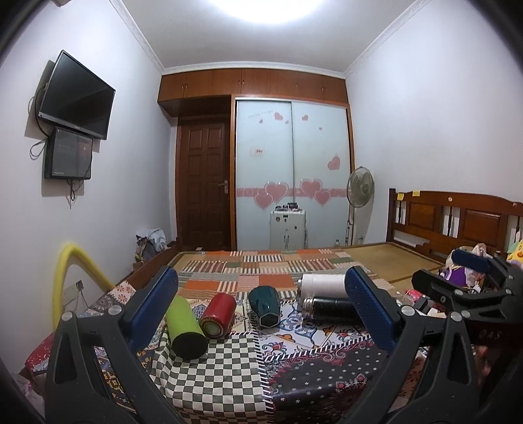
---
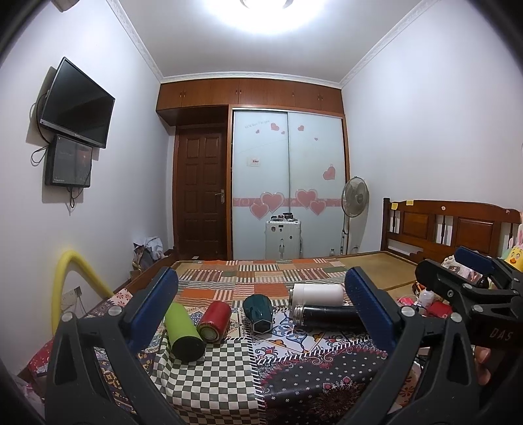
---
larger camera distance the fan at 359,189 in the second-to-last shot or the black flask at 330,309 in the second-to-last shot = the fan
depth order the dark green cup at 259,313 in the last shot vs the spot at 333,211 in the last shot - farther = the spot at 333,211 in the last shot
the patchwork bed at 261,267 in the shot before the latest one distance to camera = 1.24 m
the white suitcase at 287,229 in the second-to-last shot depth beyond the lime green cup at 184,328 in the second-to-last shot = 1.74 m
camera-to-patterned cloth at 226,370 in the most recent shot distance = 0.27 m
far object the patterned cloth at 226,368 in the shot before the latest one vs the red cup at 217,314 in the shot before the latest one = the red cup
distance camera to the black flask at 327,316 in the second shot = 0.38 m
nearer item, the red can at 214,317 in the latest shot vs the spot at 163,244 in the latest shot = the red can at 214,317 in the latest shot
